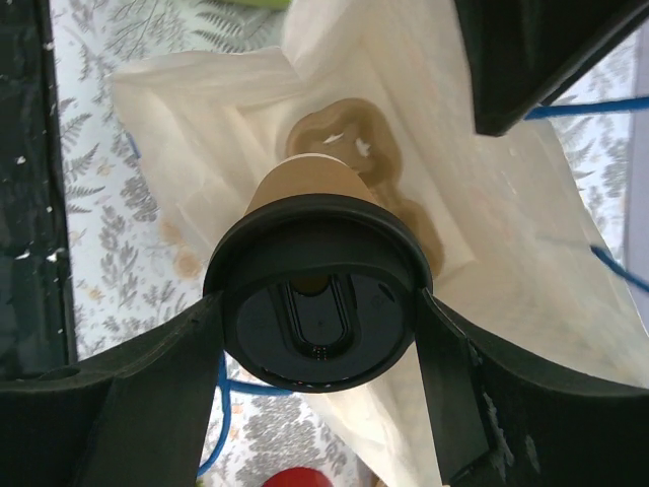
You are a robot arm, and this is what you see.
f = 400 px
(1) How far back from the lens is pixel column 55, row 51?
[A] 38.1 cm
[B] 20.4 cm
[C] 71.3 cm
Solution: [A] 38.1 cm
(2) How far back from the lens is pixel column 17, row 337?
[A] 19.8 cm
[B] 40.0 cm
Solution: [B] 40.0 cm
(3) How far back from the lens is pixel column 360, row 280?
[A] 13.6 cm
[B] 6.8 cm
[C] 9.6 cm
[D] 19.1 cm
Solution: [A] 13.6 cm
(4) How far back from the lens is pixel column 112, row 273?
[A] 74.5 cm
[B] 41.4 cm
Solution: [B] 41.4 cm
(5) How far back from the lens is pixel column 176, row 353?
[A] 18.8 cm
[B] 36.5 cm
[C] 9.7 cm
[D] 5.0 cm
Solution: [C] 9.7 cm
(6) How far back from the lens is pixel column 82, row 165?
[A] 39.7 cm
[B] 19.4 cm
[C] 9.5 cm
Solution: [A] 39.7 cm
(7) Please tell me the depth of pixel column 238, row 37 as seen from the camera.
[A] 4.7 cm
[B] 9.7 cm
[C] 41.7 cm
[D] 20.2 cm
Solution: [C] 41.7 cm
